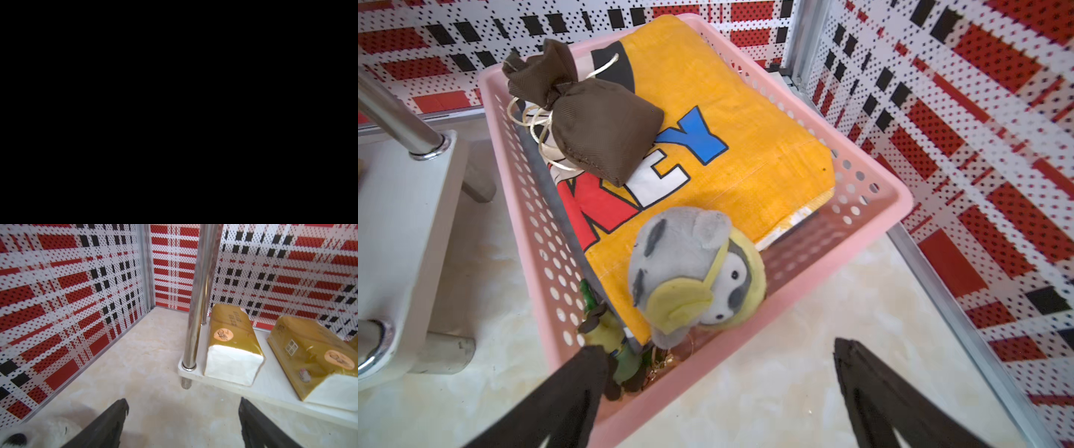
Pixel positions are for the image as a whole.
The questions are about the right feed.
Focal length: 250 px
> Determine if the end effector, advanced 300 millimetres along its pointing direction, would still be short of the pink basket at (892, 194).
no
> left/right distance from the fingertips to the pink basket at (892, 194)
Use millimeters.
For the fingers to line up with the pink basket at (892, 194), the hand should shift 136 millimetres right.
